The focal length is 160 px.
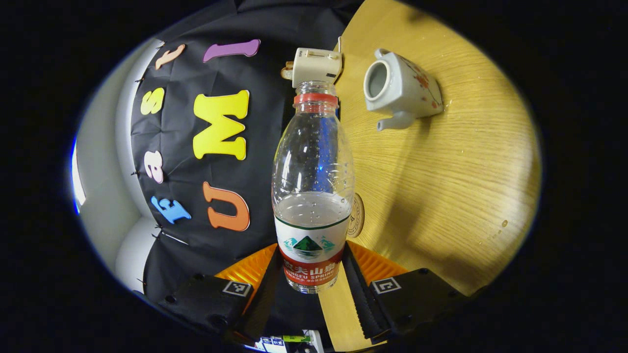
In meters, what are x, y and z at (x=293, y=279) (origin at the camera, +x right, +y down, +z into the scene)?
(-0.017, 0.100, 0.113)

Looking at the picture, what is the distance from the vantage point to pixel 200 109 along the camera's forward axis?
0.496 metres

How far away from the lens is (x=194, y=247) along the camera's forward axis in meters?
0.703

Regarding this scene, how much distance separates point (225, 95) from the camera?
502 mm

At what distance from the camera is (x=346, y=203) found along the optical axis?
0.096m

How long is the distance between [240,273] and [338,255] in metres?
0.074

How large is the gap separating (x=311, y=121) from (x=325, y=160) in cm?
2.7

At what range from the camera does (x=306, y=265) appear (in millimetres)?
100

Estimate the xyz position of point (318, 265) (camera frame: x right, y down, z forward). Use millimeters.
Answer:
(4, 73, 101)

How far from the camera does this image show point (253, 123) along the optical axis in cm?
55.2

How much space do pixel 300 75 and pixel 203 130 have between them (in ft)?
1.558

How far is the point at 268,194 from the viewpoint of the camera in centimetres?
64.6

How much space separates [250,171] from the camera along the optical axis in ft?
1.984

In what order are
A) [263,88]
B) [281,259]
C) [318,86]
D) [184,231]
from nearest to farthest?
[318,86] → [281,259] → [263,88] → [184,231]

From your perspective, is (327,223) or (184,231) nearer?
(327,223)

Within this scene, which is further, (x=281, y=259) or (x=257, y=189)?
(x=257, y=189)

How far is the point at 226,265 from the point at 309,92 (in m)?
1.003
